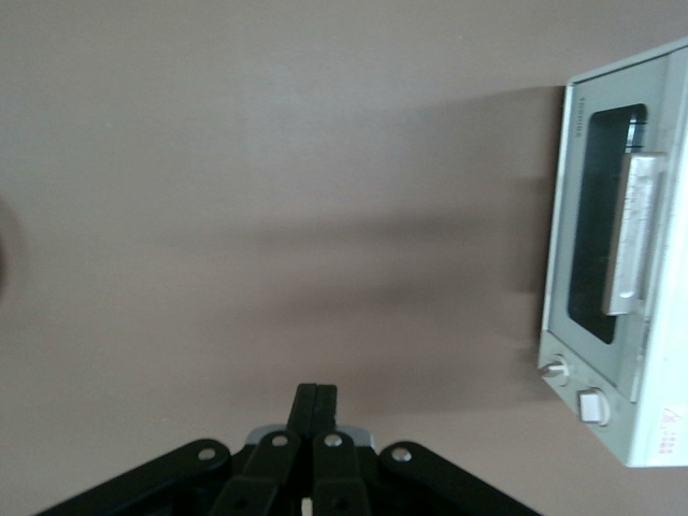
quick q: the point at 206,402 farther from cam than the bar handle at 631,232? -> Yes.
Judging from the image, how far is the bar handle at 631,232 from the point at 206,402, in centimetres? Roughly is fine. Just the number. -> 53
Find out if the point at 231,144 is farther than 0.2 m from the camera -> Yes.
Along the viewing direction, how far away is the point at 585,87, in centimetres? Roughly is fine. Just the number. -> 43
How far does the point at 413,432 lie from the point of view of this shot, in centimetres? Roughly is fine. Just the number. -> 59
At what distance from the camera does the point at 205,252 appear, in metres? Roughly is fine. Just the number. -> 0.52
